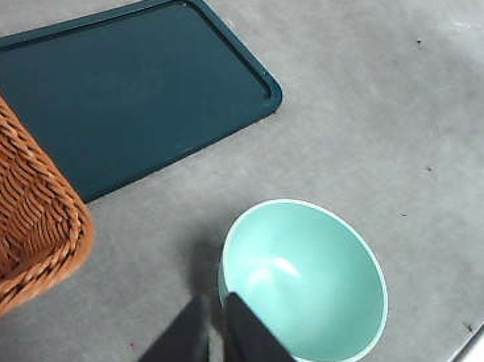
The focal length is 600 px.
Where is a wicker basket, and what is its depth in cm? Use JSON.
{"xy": [20, 227], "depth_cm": 38.2}
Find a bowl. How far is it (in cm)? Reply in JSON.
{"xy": [296, 262], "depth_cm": 45.4}
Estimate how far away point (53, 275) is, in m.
0.33
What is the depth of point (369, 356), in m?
0.45
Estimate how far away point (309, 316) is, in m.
0.43
